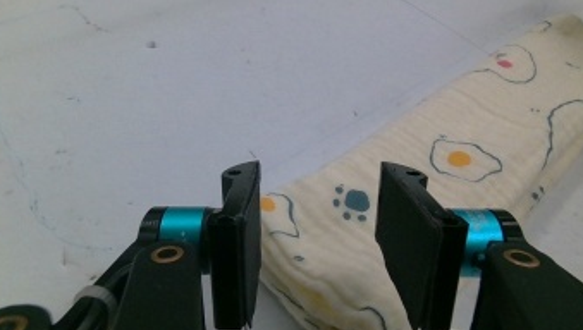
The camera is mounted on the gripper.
* **dist point [236, 43] to point [131, 33] (cm):** 6.4
* **range point [399, 301] to point [353, 42] (cm):** 18.8
* **point [236, 43] distance from viewpoint (cm):** 23.6
* **point [131, 33] depth estimate (cm):** 22.9
* **Euclidean point [105, 164]–point [54, 12] (cm):** 13.2
* **depth reading for point [54, 12] (cm):** 23.2
